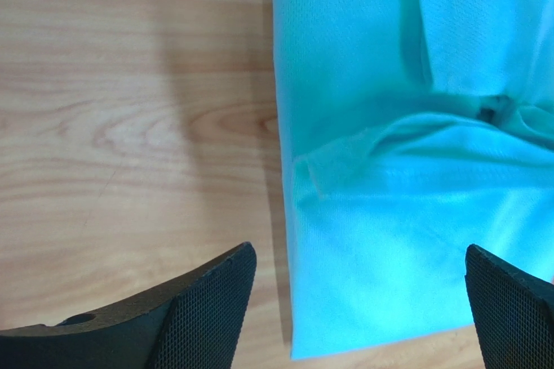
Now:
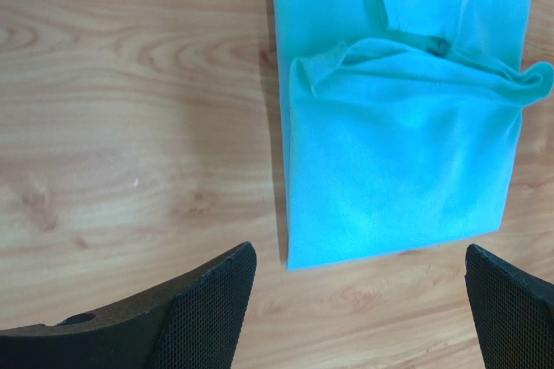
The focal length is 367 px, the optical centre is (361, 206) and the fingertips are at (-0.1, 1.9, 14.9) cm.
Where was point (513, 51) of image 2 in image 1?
out of view
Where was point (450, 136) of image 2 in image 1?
[498, 218]
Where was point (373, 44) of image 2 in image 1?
[410, 122]
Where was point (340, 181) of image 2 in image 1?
[353, 275]
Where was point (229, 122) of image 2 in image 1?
[218, 207]
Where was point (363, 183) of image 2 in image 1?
[383, 273]
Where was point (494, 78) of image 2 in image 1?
out of view
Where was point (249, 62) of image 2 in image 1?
[242, 134]
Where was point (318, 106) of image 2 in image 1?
[330, 203]
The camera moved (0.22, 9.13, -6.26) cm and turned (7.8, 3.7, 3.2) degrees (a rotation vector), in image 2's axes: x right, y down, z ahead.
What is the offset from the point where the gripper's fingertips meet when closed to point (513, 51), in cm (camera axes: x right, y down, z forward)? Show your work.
Match in image 1: out of view, so can't triangulate
Depth ≈ 32.0 cm
Right of the camera ≈ 13.4 cm
Down from the camera ≈ -13.6 cm
Offset = (right, down, depth) - fingertips = (13.4, -13.6, 32.0) - (-0.1, 1.9, 14.9) = (13.5, -15.5, 17.1) cm
Is that point where the fingertips would close? no
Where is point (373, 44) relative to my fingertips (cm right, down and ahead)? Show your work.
Match in image 1: (410, 122)
Lens distortion: small
Without the rotation = (410, 122) rotated by (-7.8, -3.7, -3.2) degrees = (382, 172)
Parallax in y = 172 - 44 = 128 px
Pixels from centre = 172 - 206 = -34 px
Depth = (focal length * move down - pixels from centre * move ahead) / parallax = (367 * 9.13 - (-34) * (-6.26)) / 128 = (3350.71 - 212.84) / 128 = 3137.87 / 128 = 24.5 cm
Right of the camera = (x - centre x) * depth / focal length = (373 - 361) * 24.5 / 367 = 0.8 cm
Down from the camera = (y - centre y) * depth / focal length = (44 - 206) * 24.5 / 367 = -10.8 cm
Offset = (right, down, depth) - fingertips = (0.8, -10.8, 24.5) - (-0.1, 1.9, 14.9) = (0.9, -12.7, 9.6) cm
Is that point where the fingertips would close? no
